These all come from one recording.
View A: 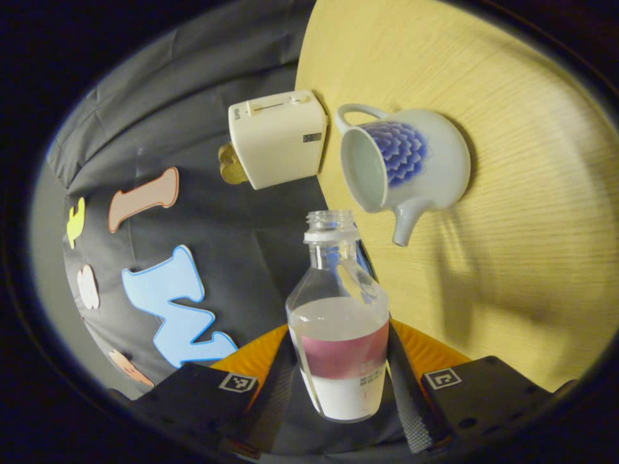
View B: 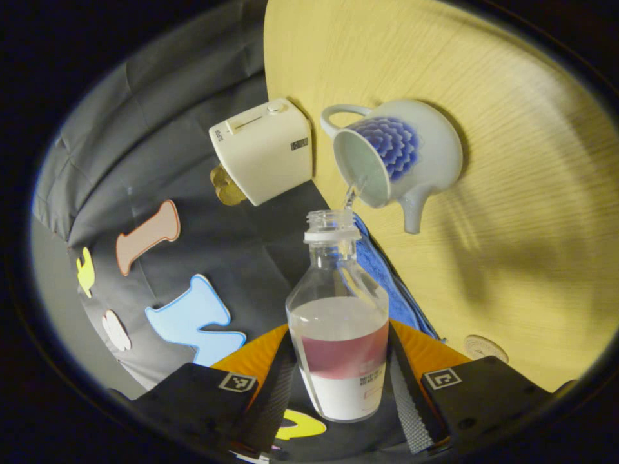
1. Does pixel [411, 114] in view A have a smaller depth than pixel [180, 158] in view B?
yes
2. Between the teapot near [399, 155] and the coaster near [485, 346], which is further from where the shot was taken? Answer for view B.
the coaster
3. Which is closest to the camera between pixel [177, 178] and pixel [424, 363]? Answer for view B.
pixel [424, 363]
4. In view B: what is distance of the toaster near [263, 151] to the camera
0.299 m
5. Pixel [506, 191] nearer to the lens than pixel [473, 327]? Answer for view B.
yes
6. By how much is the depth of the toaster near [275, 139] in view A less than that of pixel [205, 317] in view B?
0.141 m
